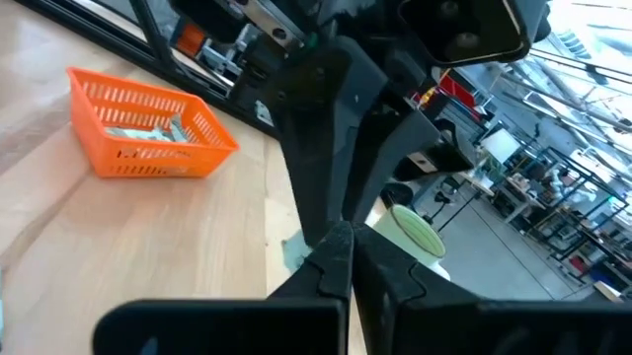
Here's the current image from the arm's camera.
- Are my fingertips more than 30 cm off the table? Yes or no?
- No
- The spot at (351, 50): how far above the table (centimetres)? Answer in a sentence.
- It's 22.8 cm up.
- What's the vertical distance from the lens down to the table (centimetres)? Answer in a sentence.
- It's 23.3 cm up.
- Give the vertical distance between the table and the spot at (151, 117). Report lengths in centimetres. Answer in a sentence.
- Its height is 2.0 cm.
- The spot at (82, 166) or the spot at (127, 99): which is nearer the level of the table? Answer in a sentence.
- The spot at (82, 166) is lower.
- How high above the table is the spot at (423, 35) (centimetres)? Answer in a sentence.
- Its height is 25.1 cm.
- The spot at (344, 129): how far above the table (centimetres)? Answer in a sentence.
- Its height is 20.1 cm.
